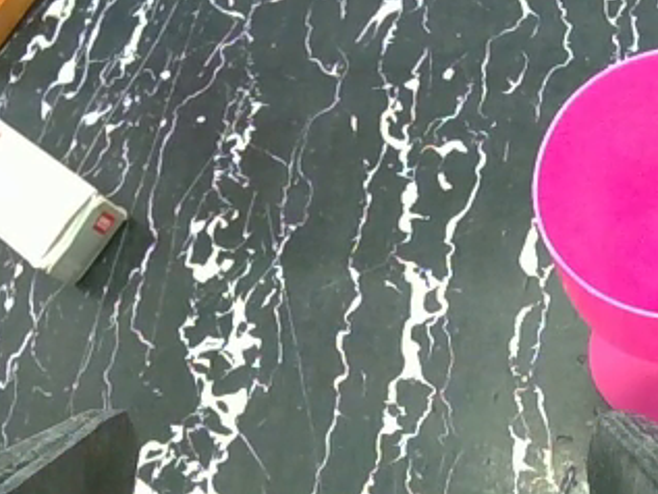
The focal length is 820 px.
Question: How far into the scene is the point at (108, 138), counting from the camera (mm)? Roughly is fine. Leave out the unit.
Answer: 538

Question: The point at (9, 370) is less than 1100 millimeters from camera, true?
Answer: yes

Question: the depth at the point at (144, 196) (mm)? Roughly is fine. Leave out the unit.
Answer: 507

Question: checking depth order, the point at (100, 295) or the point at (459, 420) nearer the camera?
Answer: point at (459, 420)

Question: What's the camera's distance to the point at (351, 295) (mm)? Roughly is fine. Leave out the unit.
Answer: 427

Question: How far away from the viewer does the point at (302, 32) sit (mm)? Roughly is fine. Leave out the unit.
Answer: 516

